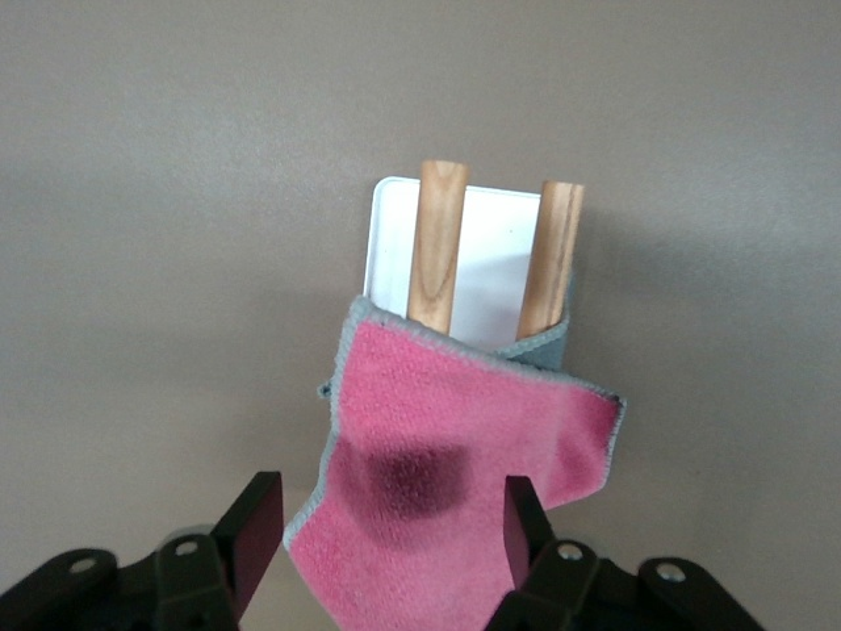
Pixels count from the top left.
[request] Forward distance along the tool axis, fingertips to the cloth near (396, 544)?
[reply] The remaining forward travel before the fingers are even with the cloth near (396, 544) is 12 mm.
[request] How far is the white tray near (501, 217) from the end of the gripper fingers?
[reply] The distance from the fingertips to the white tray near (501, 217) is 171 mm.
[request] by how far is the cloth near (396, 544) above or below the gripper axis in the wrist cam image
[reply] To bring the jaws onto the cloth near (396, 544) vertically in the wrist view, the gripper should travel 17 mm down.
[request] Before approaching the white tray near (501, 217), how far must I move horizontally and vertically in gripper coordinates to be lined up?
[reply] The in-plane displacement from the gripper axis to the white tray near (501, 217) amounts to 52 mm right and 108 mm up.
